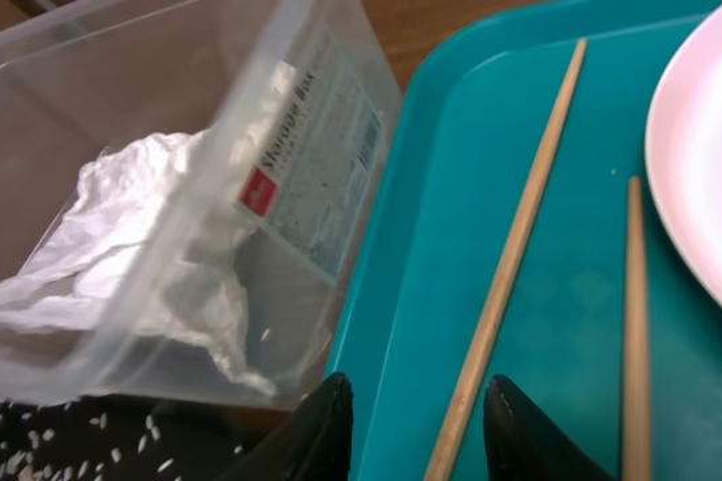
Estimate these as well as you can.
[request] If the white tissue at (x=47, y=301) were slid sideways to the farther side edge of the photo, which edge would it reach, right or left?
A) right B) left
[reply] A
[request] If something struck the white tissue at (x=47, y=301) on its right as seen in the photo, would the white tissue at (x=47, y=301) move toward the edge or the middle of the frame?
A) the edge B) the middle
[reply] A
